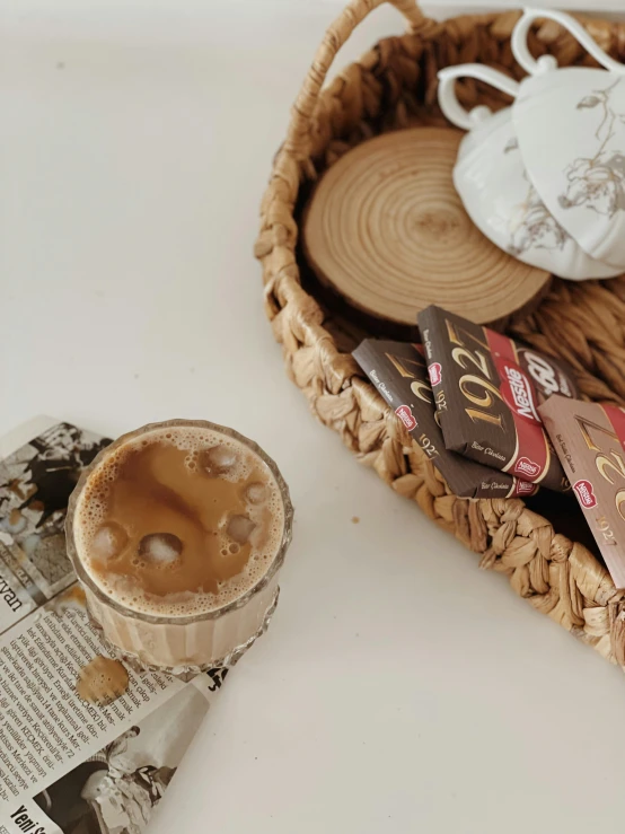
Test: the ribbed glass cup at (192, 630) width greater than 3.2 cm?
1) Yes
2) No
1)
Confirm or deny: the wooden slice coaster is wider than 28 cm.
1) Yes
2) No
2)
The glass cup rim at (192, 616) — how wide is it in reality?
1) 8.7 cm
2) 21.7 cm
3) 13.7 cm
1)
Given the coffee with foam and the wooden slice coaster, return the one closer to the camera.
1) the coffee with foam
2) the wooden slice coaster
1)
